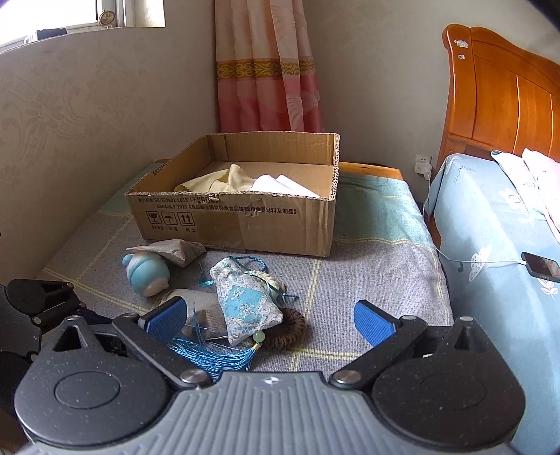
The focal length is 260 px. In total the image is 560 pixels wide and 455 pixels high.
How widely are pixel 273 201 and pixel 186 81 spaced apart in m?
0.63

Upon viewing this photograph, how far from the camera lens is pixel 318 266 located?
11.12 inches

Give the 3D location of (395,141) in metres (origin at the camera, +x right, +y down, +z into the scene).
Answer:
(0.610, -0.484, 1.107)

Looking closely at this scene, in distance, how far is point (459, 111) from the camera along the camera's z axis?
0.76 meters

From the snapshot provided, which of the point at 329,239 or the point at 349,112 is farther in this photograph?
the point at 349,112

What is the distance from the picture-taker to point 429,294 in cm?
23.0

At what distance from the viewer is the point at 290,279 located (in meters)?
0.28

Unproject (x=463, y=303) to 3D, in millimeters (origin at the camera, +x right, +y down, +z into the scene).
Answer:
(573, 189, 606)

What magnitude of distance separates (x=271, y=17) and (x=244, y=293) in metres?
0.88

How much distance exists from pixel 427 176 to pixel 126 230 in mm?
1264

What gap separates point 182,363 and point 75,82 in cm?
52.4

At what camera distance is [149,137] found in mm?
559

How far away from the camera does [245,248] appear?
0.993 ft

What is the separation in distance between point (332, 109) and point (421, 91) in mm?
450

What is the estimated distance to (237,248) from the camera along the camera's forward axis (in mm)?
305

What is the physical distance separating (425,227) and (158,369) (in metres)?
0.37

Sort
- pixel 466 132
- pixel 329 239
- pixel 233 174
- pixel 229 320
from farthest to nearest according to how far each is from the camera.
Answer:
1. pixel 466 132
2. pixel 233 174
3. pixel 329 239
4. pixel 229 320

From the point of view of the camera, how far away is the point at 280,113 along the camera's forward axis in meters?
0.82

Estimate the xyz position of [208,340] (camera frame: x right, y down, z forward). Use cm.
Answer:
(-5.6, 8.9, 21.8)

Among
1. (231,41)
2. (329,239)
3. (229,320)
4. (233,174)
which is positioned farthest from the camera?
(231,41)

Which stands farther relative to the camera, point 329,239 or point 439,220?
point 439,220

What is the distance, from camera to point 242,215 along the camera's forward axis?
271 mm
